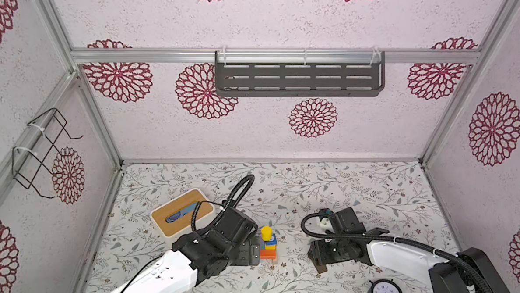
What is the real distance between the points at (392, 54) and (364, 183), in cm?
43.7
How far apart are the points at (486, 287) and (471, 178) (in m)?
0.652
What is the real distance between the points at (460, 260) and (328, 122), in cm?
74.8
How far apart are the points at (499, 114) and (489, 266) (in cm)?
62.9
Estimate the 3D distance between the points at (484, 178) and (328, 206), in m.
0.468
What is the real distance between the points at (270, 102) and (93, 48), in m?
0.553
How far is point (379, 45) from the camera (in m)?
0.945
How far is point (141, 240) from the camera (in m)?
1.022
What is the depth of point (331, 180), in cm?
118.2
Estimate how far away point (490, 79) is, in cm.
95.9
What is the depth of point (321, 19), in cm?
88.9
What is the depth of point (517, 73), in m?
0.855
